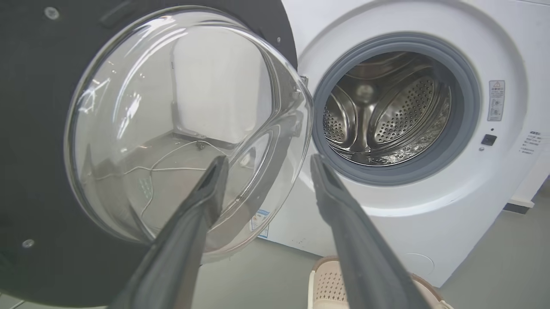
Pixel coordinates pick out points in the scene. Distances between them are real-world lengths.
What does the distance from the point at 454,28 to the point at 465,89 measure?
4.69 inches

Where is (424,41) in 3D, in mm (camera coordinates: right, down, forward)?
(284, -204, 388)

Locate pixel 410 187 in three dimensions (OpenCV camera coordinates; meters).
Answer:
(0.335, 0.096, 0.513)

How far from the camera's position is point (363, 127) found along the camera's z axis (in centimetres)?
85.9

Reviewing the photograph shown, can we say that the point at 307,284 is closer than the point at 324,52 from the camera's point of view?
No

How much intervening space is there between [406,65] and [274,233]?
0.720m

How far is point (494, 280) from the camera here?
0.662 meters

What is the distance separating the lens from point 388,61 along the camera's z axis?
717 millimetres

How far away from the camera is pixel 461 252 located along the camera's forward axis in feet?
1.739

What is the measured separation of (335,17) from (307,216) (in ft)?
1.635

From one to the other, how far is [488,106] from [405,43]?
21.0 centimetres

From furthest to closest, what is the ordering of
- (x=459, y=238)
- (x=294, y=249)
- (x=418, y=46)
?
(x=294, y=249) > (x=459, y=238) > (x=418, y=46)

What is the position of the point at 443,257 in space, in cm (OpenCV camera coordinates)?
(45.7, 29.5, 54.9)

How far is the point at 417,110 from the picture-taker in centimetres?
75.6

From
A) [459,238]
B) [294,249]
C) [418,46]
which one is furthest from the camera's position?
[294,249]

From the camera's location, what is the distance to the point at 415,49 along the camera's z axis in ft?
1.316

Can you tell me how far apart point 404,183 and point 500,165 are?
0.188 m

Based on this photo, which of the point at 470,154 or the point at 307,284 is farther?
the point at 307,284

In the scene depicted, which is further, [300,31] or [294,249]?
[294,249]

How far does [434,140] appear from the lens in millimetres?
492

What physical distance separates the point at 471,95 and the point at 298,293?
0.626 metres

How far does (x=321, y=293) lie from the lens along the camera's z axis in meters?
0.545

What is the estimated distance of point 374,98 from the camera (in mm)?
803
